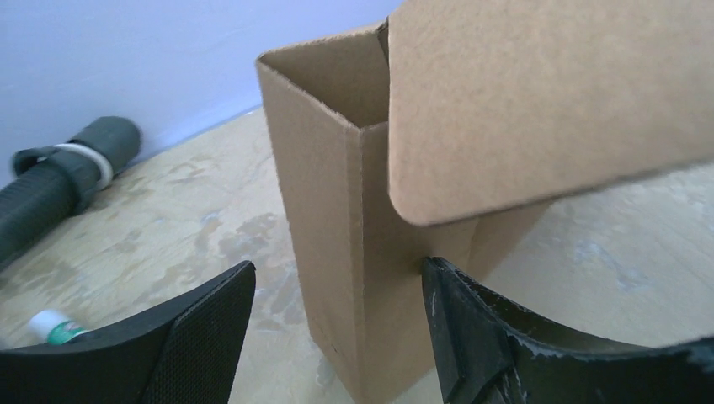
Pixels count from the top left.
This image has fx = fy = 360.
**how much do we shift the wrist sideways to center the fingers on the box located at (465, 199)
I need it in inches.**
1.1 inches to the right

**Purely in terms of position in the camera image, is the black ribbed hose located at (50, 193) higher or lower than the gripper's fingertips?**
higher

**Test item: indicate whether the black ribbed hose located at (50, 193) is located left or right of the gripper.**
left

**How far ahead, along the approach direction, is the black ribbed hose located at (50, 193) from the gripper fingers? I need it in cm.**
14.1 centimeters

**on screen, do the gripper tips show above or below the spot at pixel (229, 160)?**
below

